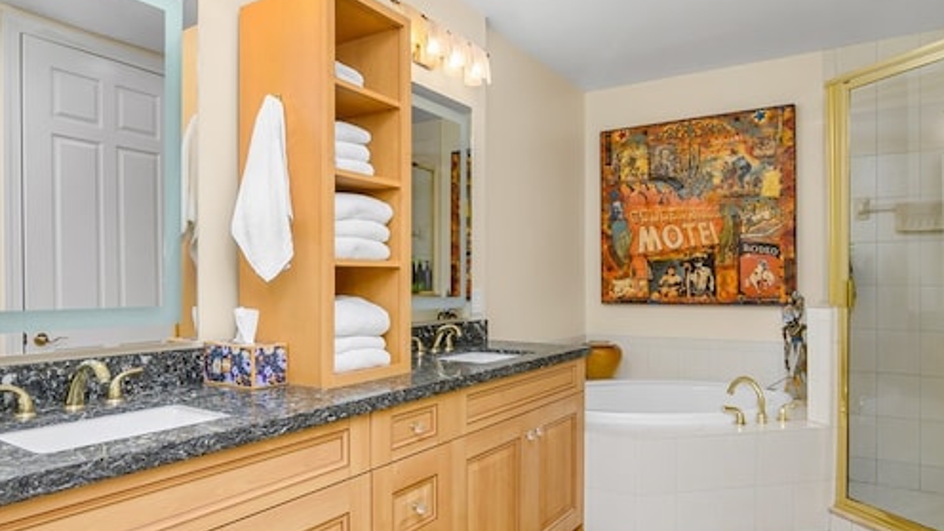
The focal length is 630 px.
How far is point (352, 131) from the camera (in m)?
1.925
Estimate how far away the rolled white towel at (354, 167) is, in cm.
192.4
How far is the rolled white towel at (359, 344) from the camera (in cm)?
187.0
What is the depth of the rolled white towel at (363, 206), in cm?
191.9
